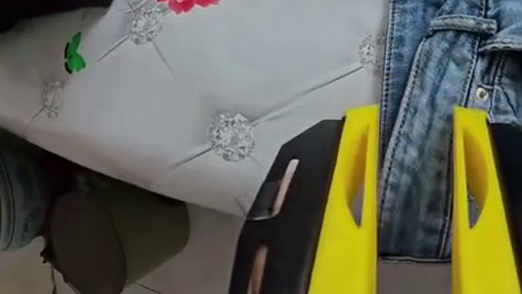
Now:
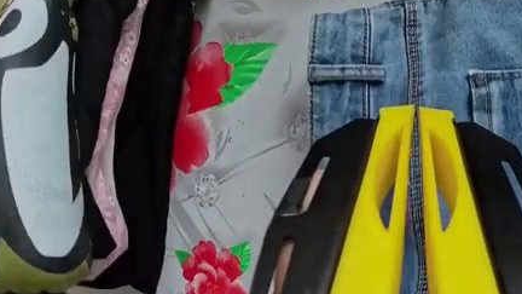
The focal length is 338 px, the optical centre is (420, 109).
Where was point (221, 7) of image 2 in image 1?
out of view
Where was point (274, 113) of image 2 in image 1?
out of view
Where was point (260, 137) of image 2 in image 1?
out of view
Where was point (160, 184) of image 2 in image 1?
out of view
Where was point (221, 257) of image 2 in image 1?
out of view
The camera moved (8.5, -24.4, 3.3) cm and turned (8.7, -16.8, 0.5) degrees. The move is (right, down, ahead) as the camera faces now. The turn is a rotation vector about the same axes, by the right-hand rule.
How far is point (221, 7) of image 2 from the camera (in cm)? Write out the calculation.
Match in image 1: out of view, so can't triangulate
Depth by eye ≈ 33.7 cm
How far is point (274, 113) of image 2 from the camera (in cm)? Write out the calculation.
Match in image 1: out of view, so can't triangulate
Depth by eye ≈ 29.4 cm
